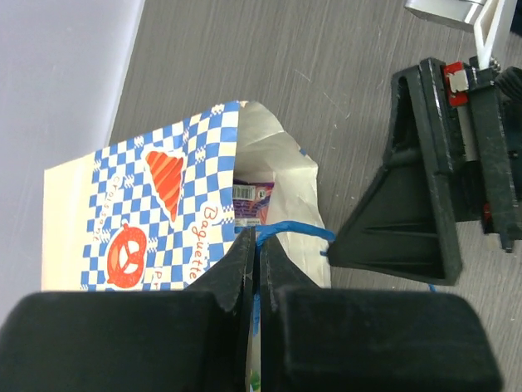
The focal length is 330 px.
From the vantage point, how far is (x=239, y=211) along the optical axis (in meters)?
0.365

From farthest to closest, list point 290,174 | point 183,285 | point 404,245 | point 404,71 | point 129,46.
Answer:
point 129,46 > point 290,174 > point 183,285 > point 404,245 > point 404,71

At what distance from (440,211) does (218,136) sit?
0.152m

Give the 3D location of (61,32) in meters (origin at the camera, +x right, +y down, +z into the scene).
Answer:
(-0.288, -0.237, 0.466)

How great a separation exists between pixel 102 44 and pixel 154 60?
91 millimetres

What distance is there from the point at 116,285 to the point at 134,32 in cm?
44.8

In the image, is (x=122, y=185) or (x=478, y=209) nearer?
(x=478, y=209)

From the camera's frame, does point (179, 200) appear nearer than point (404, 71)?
No

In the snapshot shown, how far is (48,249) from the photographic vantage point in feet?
1.181

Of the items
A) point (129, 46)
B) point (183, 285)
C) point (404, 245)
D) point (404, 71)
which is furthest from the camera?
point (129, 46)

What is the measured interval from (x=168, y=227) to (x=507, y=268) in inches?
12.06

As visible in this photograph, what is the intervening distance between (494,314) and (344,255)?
0.676 ft

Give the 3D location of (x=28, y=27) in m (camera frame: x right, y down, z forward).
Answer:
(-0.309, -0.224, 0.429)

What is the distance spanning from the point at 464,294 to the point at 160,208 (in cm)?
29.4

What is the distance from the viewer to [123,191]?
0.303 meters

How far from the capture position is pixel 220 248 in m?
0.218

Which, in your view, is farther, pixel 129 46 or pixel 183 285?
pixel 129 46

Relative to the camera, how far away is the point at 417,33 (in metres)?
0.352

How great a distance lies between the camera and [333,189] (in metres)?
0.373

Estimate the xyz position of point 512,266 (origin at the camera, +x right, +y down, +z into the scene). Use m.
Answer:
(0.231, 0.065, 0.296)

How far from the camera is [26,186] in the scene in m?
0.470

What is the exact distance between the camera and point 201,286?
0.082 metres

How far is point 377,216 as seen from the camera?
178 millimetres
